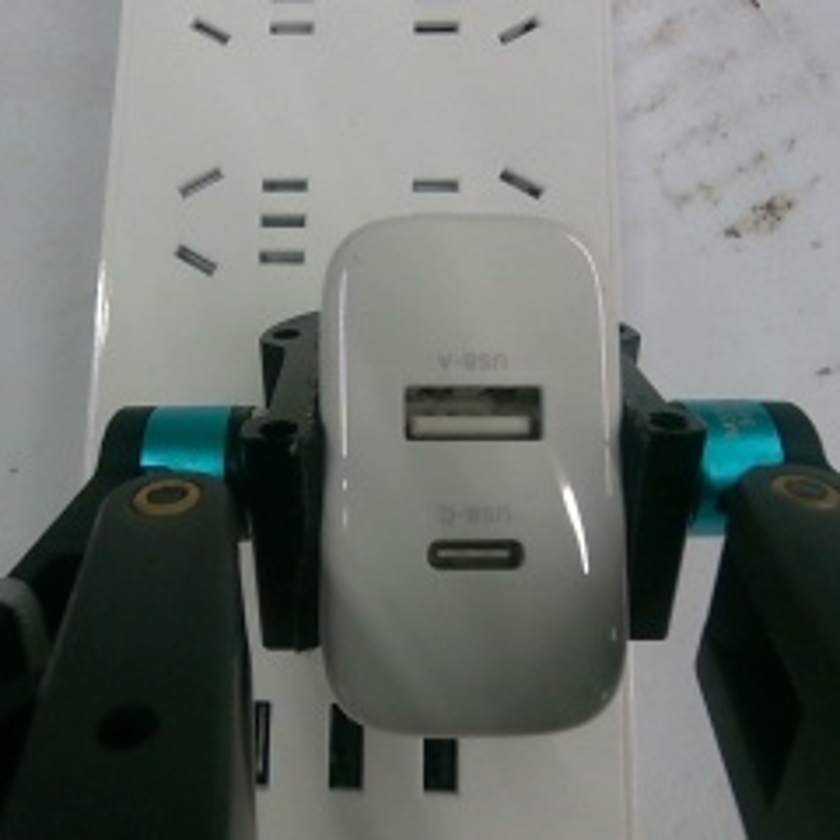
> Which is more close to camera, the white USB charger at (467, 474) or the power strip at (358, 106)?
The white USB charger is closest.
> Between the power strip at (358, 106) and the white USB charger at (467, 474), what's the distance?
My estimate is 7.5 cm.
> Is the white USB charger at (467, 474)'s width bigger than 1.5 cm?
yes
